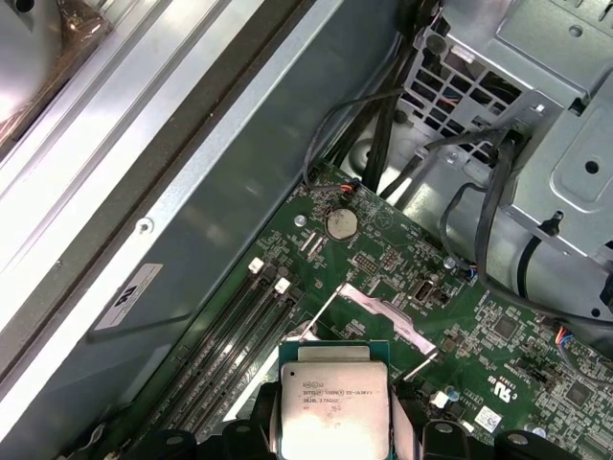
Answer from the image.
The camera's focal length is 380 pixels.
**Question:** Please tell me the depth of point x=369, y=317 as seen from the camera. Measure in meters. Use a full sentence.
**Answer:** Point x=369, y=317 appears at a camera distance of 0.243 metres.

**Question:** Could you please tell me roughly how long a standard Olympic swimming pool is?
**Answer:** A standard Olympic swimming pool is 50 metres long.

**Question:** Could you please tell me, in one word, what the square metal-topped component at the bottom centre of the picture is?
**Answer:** Processor

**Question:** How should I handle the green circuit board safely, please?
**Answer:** Turn off and unplug the machine, ground yourself against static, and touch the board only by its edges.

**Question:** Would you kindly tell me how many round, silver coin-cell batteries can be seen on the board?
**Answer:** Just one

